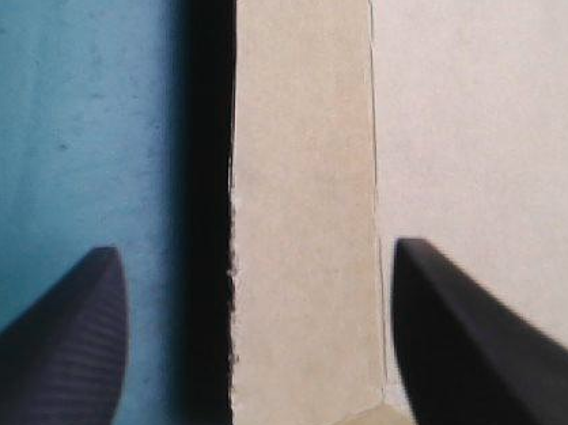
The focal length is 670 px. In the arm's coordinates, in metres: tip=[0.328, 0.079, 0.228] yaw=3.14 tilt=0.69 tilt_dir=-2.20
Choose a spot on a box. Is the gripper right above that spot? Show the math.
Box: pixel (474, 94)
Going straight down, the gripper lands at: (82, 269)
Error right in the picture ≈ 0.206 m
Error up in the picture ≈ 0.081 m
Picture right, in the arm's axes = (cos(yaw), sin(yaw)) = (cos(3.14), sin(3.14)) = (-1.000, 0.002)
Picture up, in the arm's axes = (-sin(yaw), cos(yaw)) = (-0.002, -1.000)
Move = error right · picture right + error up · picture up = 0.206 · (-1.000, 0.002) + 0.081 · (-0.002, -1.000) = (-0.206, -0.081) m
Goal = tip + move = (0.328, 0.079) + (-0.206, -0.081) = (0.122, -0.002) m
Distance to move = √((-0.206)² + (-0.081)²) = 0.221 m
Lined up (within 0.02 m)? 0.221 ≥ 0.02, so no
